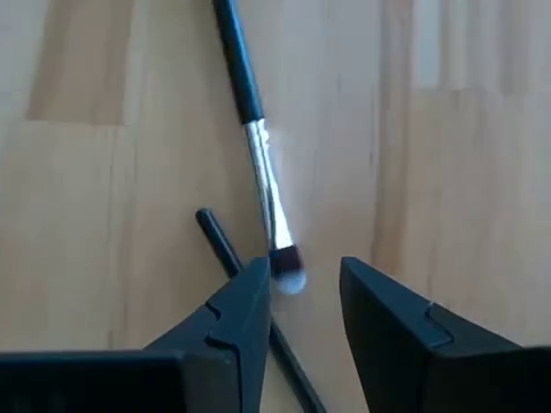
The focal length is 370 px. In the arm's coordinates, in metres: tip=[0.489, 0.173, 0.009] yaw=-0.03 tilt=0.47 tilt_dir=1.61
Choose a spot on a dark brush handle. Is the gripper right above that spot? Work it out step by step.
Dark brush handle: pixel (241, 78)
Spot straight below the gripper: (310, 267)
Offset right in the image ≈ -0.022 m
Offset up in the image ≈ 0.059 m
Image right, in the arm's axes = (cos(yaw), sin(yaw)) = (cos(-0.03), sin(-0.03)) = (1.000, -0.030)
Image up, in the arm's axes = (-sin(yaw), cos(yaw)) = (0.030, 1.000)
Move = offset right × image right + offset up × image up = -0.022 × (1.000, -0.030) + 0.059 × (0.030, 1.000) = (-0.020, 0.060) m
New position = tip + move = (0.489, 0.173) + (-0.020, 0.060) = (0.469, 0.233) m
Length of the move = √((-0.020)² + 0.060²) = 0.063 m
Lined up (within 0.02 m)? 0.063 ≥ 0.02, so no
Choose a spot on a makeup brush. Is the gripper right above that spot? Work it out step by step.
Makeup brush: pixel (287, 267)
Spot straight below the gripper: (310, 267)
Offset right in the image ≈ -0.007 m
Offset up in the image ≈ 0.000 m
Image right, in the arm's axes = (cos(yaw), sin(yaw)) = (cos(-0.03), sin(-0.03)) = (1.000, -0.030)
Image up, in the arm's axes = (-sin(yaw), cos(yaw)) = (0.030, 1.000)
Move = offset right × image right + offset up × image up = -0.007 × (1.000, -0.030) + 0.000 × (0.030, 1.000) = (-0.007, 0.000) m
New position = tip + move = (0.489, 0.173) + (-0.007, 0.000) = (0.482, 0.173) m
Length of the move = √((-0.007)² + 0.000²) = 0.007 m
Lined up (within 0.02 m)? 0.007 < 0.02, so yes
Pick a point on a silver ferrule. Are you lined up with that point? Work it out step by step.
Silver ferrule: pixel (257, 133)
Spot straight below the gripper: (310, 267)
Offset right in the image ≈ -0.016 m
Offset up in the image ≈ 0.043 m
Image right, in the arm's axes = (cos(yaw), sin(yaw)) = (cos(-0.03), sin(-0.03)) = (1.000, -0.030)
Image up, in the arm's axes = (-sin(yaw), cos(yaw)) = (0.030, 1.000)
Move = offset right × image right + offset up × image up = -0.016 × (1.000, -0.030) + 0.043 × (0.030, 1.000) = (-0.015, 0.043) m
New position = tip + move = (0.489, 0.173) + (-0.015, 0.043) = (0.474, 0.216) m
Length of the move = √((-0.015)² + 0.043²) = 0.046 m
Lined up (within 0.02 m)? 0.046 ≥ 0.02, so no
